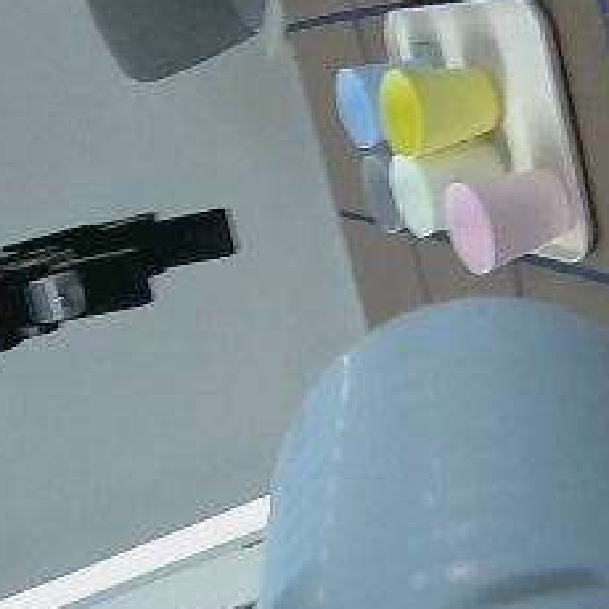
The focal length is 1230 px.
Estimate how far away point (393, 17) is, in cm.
120.0
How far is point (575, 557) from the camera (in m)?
0.126
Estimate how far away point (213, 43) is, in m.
2.387
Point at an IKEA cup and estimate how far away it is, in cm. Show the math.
Pixel: (440, 107)
Edge pixels: (379, 115), (498, 107)
Size in pixels = sqrt((498 - 379)**2 + (115 - 107)**2) = 119 px
Actual size ~ 10.5 cm
Distance from the camera = focal length * actual size / size in pixels = 1230 * 10.5 / 119 = 108.5 cm
